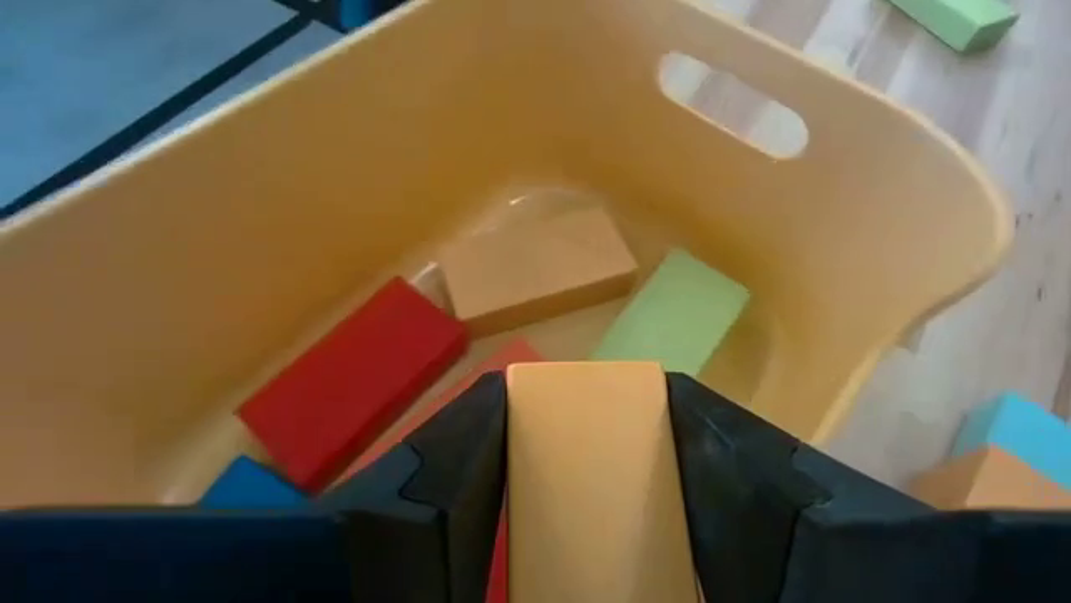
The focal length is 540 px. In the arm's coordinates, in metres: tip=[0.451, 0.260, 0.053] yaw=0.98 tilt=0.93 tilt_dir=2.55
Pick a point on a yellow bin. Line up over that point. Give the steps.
Yellow bin: at (486, 114)
Going straight down, the gripper lands at: (589, 401)
Error right in the picture ≈ -0.027 m
Error up in the picture ≈ 0.100 m
Picture right, in the arm's axes = (cos(yaw), sin(yaw)) = (cos(0.98), sin(0.98)) = (0.557, 0.830)
Picture up, in the arm's axes = (-sin(yaw), cos(yaw)) = (-0.830, 0.557)
Move = error right × picture right + error up × picture up = -0.027 × (0.557, 0.830) + 0.100 × (-0.830, 0.557) = (-0.098, 0.033) m
Target = tip + move = (0.451, 0.260) + (-0.098, 0.033) = (0.353, 0.293) m
Length of the move = √((-0.098)² + 0.033²) = 0.103 m
Lined up to begin with (within 0.02 m)? 0.103 ≥ 0.02, so no
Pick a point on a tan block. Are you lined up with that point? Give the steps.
Tan block: at (532, 270)
Going straight down, the gripper lands at: (589, 401)
Error right in the picture ≈ -0.012 m
Error up in the picture ≈ 0.058 m
Picture right, in the arm's axes = (cos(yaw), sin(yaw)) = (cos(0.98), sin(0.98)) = (0.557, 0.830)
Picture up, in the arm's axes = (-sin(yaw), cos(yaw)) = (-0.830, 0.557)
Move = error right × picture right + error up × picture up = -0.012 × (0.557, 0.830) + 0.058 × (-0.830, 0.557) = (-0.055, 0.022) m
Target = tip + move = (0.451, 0.260) + (-0.055, 0.022) = (0.396, 0.282) m
Length of the move = √((-0.055)² + 0.022²) = 0.059 m
Lined up (within 0.02 m)? 0.059 ≥ 0.02, so no
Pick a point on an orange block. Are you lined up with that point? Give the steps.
Orange block: at (983, 479)
Going straight down, the gripper lands at: (589, 401)
Error right in the picture ≈ 0.097 m
Error up in the picture ≈ -0.008 m
Picture right, in the arm's axes = (cos(yaw), sin(yaw)) = (cos(0.98), sin(0.98)) = (0.557, 0.830)
Picture up, in the arm's axes = (-sin(yaw), cos(yaw)) = (-0.830, 0.557)
Move = error right × picture right + error up × picture up = 0.097 × (0.557, 0.830) + (-0.008) × (-0.830, 0.557) = (0.061, 0.076) m
Target = tip + move = (0.451, 0.260) + (0.061, 0.076) = (0.512, 0.336) m
Length of the move = √(0.061² + 0.076²) = 0.097 m
Lined up (within 0.02 m)? 0.097 ≥ 0.02, so no
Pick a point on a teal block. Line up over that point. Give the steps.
Teal block: at (1013, 426)
Going straight down, the gripper lands at: (589, 401)
Error right in the picture ≈ 0.123 m
Error up in the picture ≈ 0.010 m (measured in the arm's xy plane; from this camera angle, the point appears below the landing spot)
Picture right, in the arm's axes = (cos(yaw), sin(yaw)) = (cos(0.98), sin(0.98)) = (0.557, 0.830)
Picture up, in the arm's axes = (-sin(yaw), cos(yaw)) = (-0.830, 0.557)
Move = error right × picture right + error up × picture up = 0.123 × (0.557, 0.830) + 0.010 × (-0.830, 0.557) = (0.060, 0.108) m
Target = tip + move = (0.451, 0.260) + (0.060, 0.108) = (0.511, 0.368) m
Length of the move = √(0.060² + 0.108²) = 0.124 m
Lined up to begin with (within 0.02 m)? 0.124 ≥ 0.02, so no
